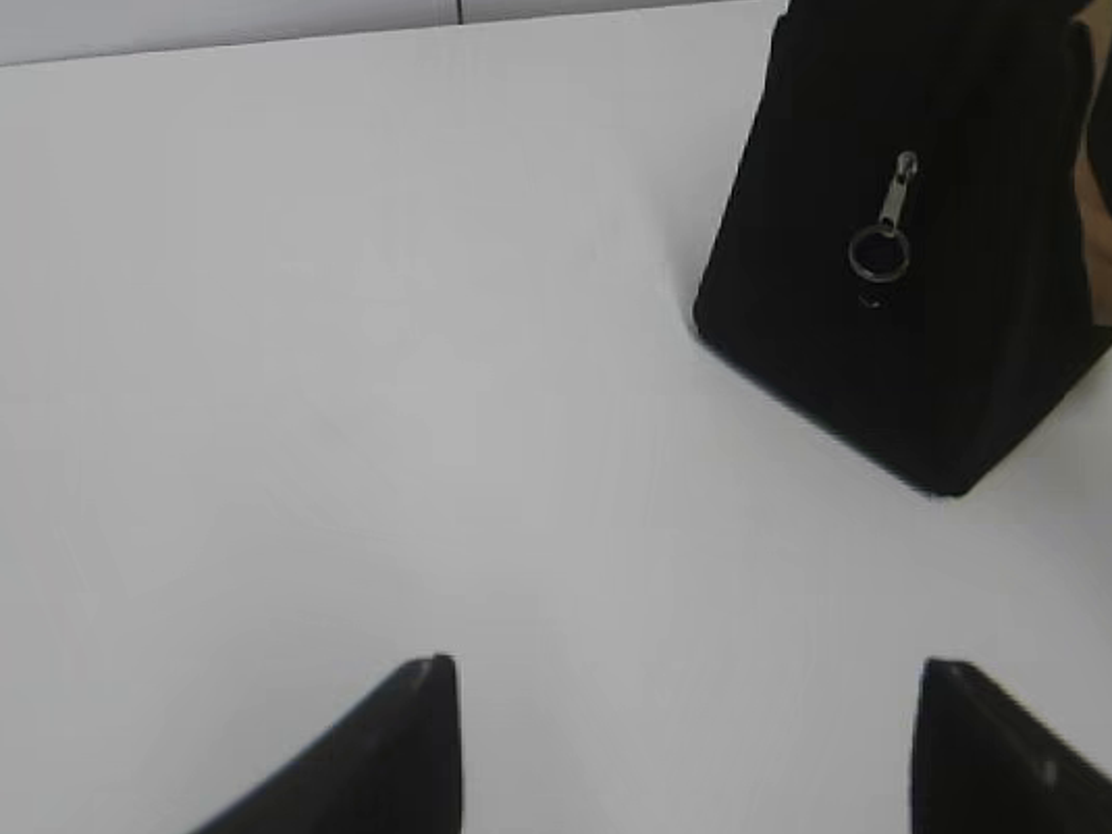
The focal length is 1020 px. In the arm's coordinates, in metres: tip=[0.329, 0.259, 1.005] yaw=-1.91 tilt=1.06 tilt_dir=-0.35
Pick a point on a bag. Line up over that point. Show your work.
Bag: at (957, 225)
Going straight down, the gripper lands: below the image
Offset right in the image ≈ 0.107 m
Offset up in the image ≈ 0.266 m
Image right, in the arm's axes = (cos(yaw), sin(yaw)) = (cos(-1.91), sin(-1.91)) = (-0.333, -0.943)
Image up, in the arm's axes = (-sin(yaw), cos(yaw)) = (0.943, -0.333)
Move = offset right * image right + offset up * image up = 0.107 * (-0.333, -0.943) + 0.266 * (0.943, -0.333) = (0.215, -0.189) m
New position = tip + move = (0.329, 0.259) + (0.215, -0.189) = (0.544, 0.070) m
Length of the move = sqrt(0.215^2 + (-0.189)^2) = 0.286 m
Lined up before the move (within 0.02 m)? 0.286 >= 0.02, so no
